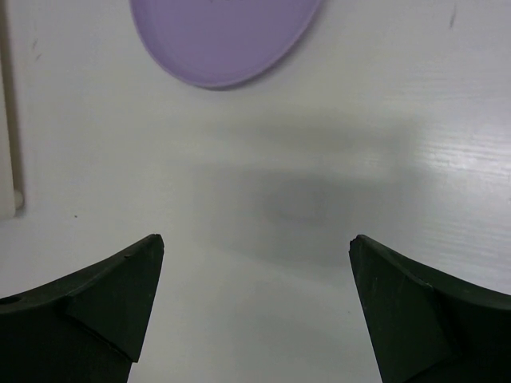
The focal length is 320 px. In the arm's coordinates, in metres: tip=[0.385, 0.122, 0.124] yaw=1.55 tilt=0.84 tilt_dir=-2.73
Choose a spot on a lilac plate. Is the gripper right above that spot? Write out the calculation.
Lilac plate: at (211, 43)
Going straight down, the gripper lands at: (324, 202)
Error right in the picture ≈ -0.108 m
Error up in the picture ≈ 0.147 m
Picture right, in the arm's axes = (cos(yaw), sin(yaw)) = (cos(1.55), sin(1.55)) = (0.021, 1.000)
Picture up, in the arm's axes = (-sin(yaw), cos(yaw)) = (-1.000, 0.021)
Move = error right * picture right + error up * picture up = -0.108 * (0.021, 1.000) + 0.147 * (-1.000, 0.021) = (-0.149, -0.105) m
New position = tip + move = (0.385, 0.122) + (-0.149, -0.105) = (0.236, 0.017) m
Distance to move = sqrt((-0.149)^2 + (-0.105)^2) = 0.182 m
Lined up (within 0.02 m)? 0.182 >= 0.02, so no
